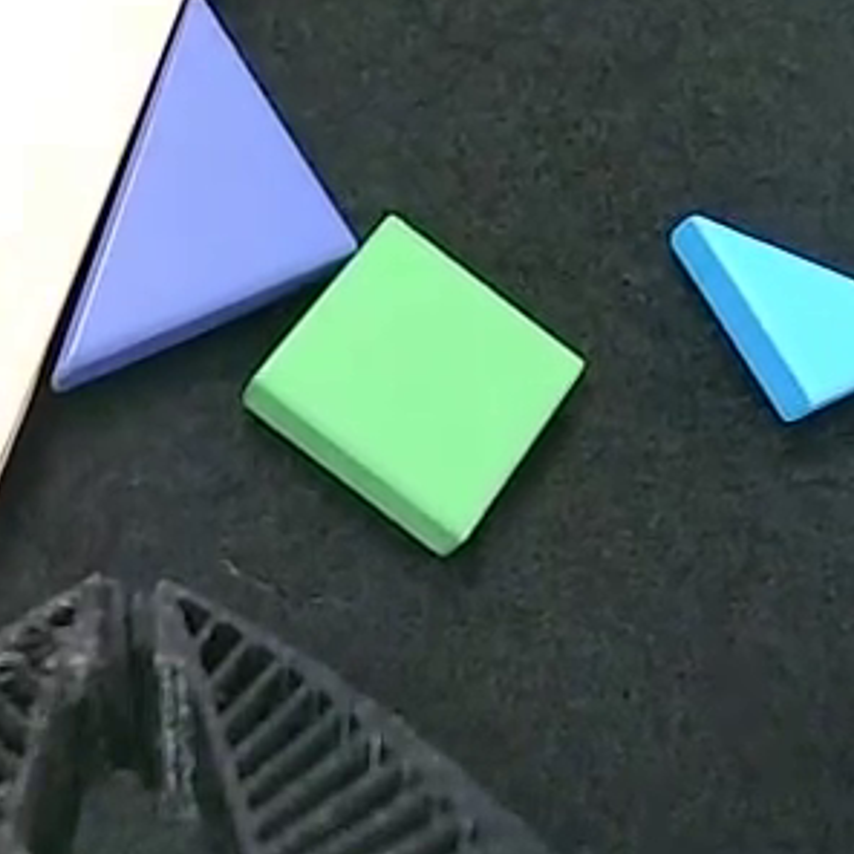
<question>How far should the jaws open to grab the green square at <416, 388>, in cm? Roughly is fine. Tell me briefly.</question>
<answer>Looks like 3 cm.</answer>
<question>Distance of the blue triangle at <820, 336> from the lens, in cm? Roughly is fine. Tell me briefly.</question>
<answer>Around 20 cm.</answer>
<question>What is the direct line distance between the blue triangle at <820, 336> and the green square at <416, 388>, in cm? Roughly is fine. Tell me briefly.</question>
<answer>It's about 7 cm.</answer>
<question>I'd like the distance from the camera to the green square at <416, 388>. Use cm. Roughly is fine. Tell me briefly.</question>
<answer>It's 18 cm away.</answer>
